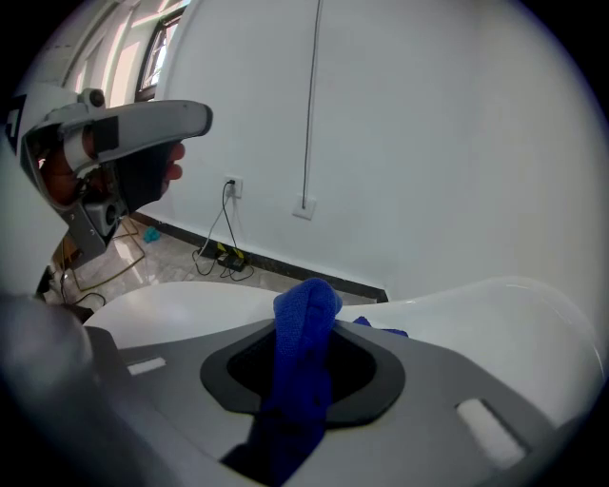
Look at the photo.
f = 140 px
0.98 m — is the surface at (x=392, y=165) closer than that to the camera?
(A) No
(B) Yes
(B) Yes
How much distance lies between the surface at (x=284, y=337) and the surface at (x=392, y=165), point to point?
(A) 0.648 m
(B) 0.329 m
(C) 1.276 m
(A) 0.648 m
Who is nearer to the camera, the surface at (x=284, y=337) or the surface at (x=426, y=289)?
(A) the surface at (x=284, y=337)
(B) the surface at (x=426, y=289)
(A) the surface at (x=284, y=337)
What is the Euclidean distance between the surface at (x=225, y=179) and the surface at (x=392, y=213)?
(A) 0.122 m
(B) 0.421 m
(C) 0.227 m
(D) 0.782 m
(D) 0.782 m
